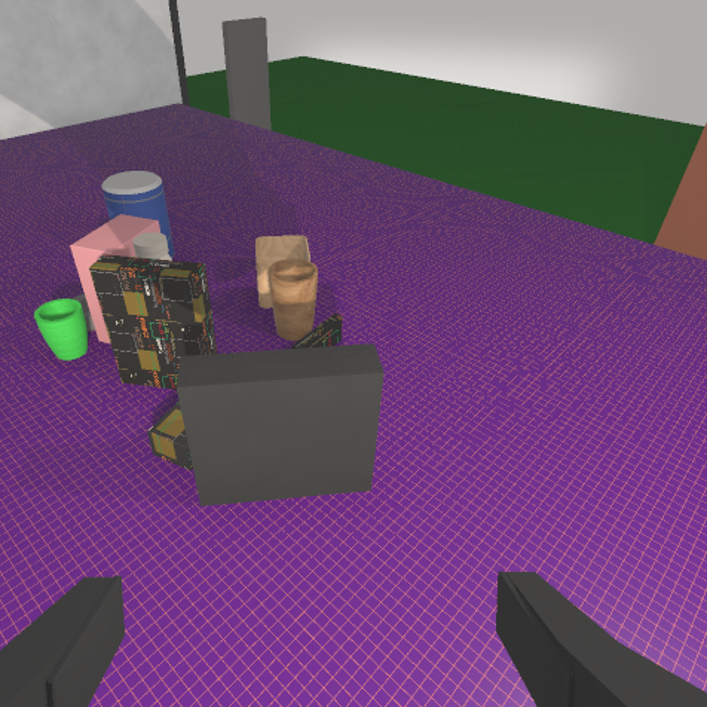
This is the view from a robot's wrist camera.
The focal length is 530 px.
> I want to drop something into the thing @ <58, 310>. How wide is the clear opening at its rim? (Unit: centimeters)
4
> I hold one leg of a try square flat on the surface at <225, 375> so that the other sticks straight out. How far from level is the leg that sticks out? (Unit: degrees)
90
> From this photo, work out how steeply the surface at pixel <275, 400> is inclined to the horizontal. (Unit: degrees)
90
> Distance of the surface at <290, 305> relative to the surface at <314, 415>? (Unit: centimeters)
21
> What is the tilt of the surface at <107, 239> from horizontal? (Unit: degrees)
0
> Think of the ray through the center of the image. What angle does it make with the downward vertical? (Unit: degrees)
52
